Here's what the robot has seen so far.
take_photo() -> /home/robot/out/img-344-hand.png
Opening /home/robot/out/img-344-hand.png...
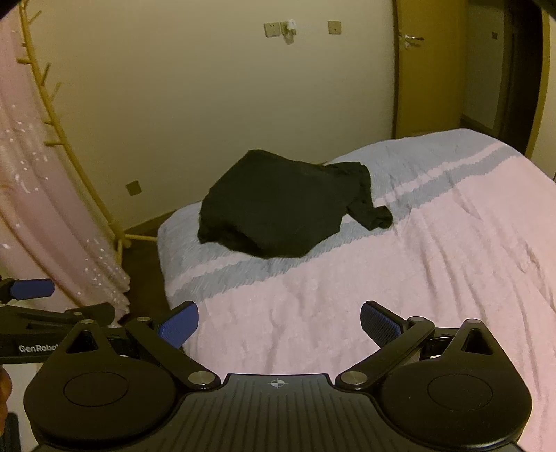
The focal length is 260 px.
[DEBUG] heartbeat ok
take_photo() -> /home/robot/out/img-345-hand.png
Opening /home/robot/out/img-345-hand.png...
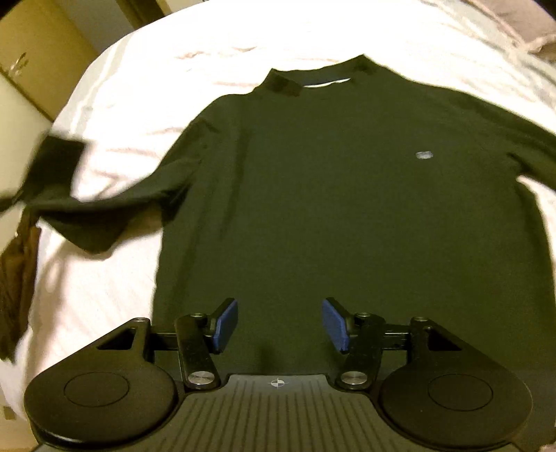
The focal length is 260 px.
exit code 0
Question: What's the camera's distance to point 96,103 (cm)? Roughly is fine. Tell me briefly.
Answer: Looks like 55 cm.

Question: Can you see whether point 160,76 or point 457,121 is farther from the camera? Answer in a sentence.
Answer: My answer is point 160,76.

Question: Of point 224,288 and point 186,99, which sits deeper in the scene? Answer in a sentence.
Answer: Point 186,99 is further.

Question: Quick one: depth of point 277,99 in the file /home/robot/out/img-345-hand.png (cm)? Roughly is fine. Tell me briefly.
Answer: Around 34 cm.

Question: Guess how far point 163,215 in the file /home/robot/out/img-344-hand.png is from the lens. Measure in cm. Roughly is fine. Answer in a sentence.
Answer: I'd say 152 cm.

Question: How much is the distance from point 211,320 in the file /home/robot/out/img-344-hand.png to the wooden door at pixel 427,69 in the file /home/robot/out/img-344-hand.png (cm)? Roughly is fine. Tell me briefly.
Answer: Just about 199 cm.

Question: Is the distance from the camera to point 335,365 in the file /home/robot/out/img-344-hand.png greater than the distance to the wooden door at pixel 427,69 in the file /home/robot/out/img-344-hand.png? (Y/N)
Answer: N

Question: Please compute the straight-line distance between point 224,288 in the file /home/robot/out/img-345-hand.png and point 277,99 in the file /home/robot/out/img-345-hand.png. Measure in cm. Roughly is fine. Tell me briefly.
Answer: Approximately 28 cm.

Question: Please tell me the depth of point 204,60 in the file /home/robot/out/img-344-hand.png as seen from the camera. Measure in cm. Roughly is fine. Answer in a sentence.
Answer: Its depth is about 102 cm.

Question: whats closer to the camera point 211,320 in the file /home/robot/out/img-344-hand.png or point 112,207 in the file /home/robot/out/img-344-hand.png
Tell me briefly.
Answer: Point 211,320 in the file /home/robot/out/img-344-hand.png, I think.

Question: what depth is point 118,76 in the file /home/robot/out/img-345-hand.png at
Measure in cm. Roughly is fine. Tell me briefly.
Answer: Somewhere near 57 cm.

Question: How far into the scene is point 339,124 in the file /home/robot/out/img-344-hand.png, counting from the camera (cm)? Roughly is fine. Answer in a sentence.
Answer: It's 151 cm away.

